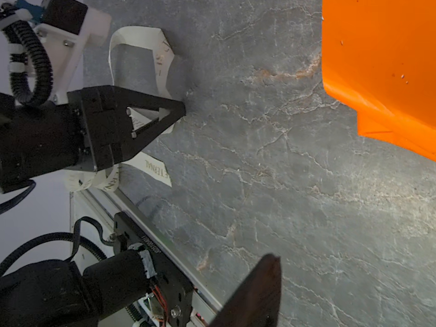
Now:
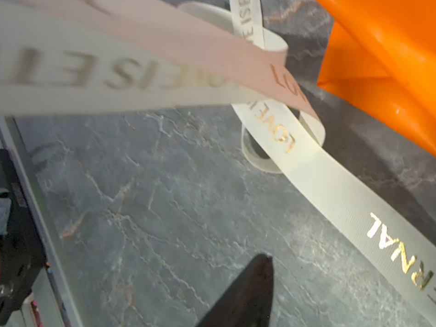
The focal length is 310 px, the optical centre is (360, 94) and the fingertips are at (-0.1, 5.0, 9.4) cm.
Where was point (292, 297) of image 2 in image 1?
[386, 286]
